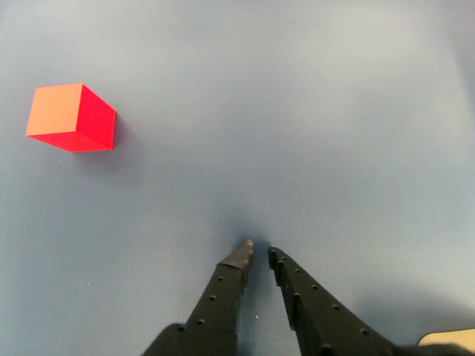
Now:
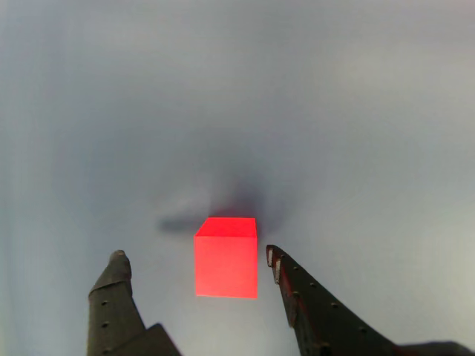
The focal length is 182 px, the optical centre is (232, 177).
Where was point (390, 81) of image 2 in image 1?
out of view
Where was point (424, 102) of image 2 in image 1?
out of view
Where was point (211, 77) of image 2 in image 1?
out of view
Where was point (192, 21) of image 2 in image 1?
out of view
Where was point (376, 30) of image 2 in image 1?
out of view
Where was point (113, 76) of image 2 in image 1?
out of view
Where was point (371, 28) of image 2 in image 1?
out of view
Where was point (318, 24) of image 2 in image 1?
out of view
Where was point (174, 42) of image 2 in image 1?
out of view
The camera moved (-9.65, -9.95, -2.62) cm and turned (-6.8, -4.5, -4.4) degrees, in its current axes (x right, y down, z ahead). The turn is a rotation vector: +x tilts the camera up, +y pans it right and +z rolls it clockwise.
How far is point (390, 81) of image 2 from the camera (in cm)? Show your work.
Match in image 1: out of view, so can't triangulate
Estimated depth ≈ 12.9 cm
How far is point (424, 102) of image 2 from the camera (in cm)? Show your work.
Match in image 1: out of view, so can't triangulate
Estimated depth ≈ 12.9 cm
